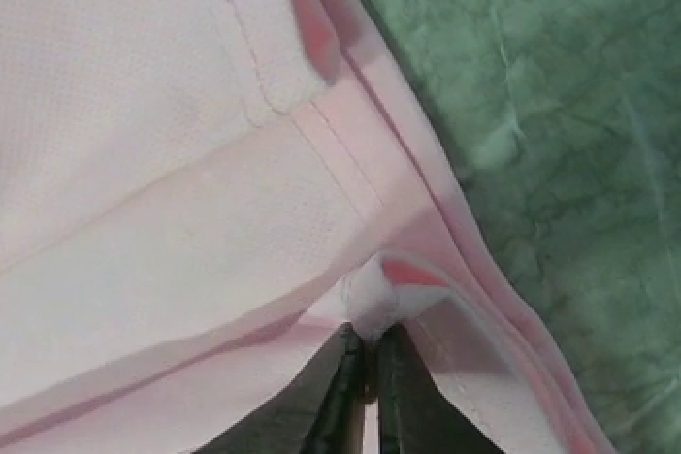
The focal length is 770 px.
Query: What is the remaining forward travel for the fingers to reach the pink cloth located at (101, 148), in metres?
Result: 0.038
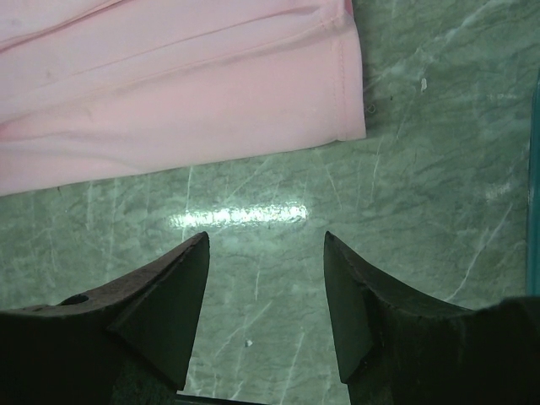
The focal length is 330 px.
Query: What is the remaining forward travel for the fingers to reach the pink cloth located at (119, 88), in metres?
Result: 0.168
